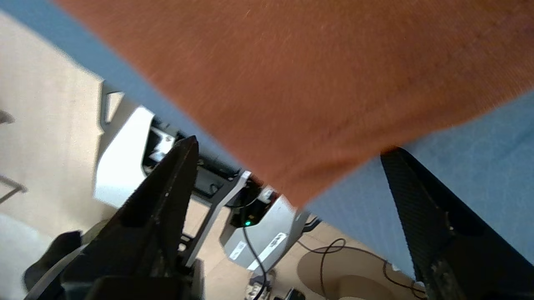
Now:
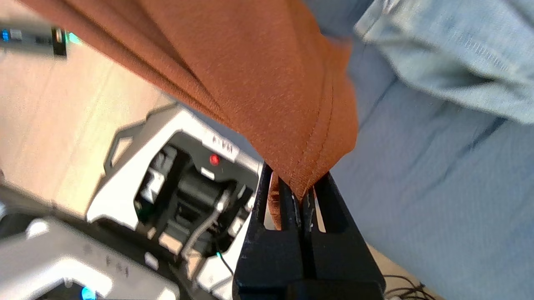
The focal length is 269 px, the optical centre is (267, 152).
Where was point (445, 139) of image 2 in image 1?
out of view
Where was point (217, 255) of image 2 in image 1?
[245, 224]
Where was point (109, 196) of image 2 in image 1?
[111, 161]
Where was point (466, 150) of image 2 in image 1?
out of view
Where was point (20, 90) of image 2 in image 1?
out of view
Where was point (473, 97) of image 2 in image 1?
out of view
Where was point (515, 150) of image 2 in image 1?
out of view
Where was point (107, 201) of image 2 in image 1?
[110, 166]
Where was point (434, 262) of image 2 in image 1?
out of view
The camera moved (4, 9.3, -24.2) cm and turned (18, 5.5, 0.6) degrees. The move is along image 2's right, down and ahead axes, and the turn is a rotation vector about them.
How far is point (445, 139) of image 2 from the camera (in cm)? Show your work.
Match in image 1: out of view, so can't triangulate
Estimated depth ≈ 33.1 cm
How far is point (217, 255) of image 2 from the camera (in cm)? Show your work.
Match in image 1: (245, 224)
Lens distortion: small
With the camera's turn undone = (245, 224) rotated by (-18, -5.5, -0.6) degrees = (214, 329)
Parallax in y = 329 - 255 = 74 px
Pixels from centre = 329 - 152 = 177 px
Depth = (focal length · move down - pixels from centre · move ahead) / parallax = (269 · 9.3 - 177 · (-24.2)) / 74 = (2501.7 - (-4283.4)) / 74 = 6785.1 / 74 = 91.7 cm
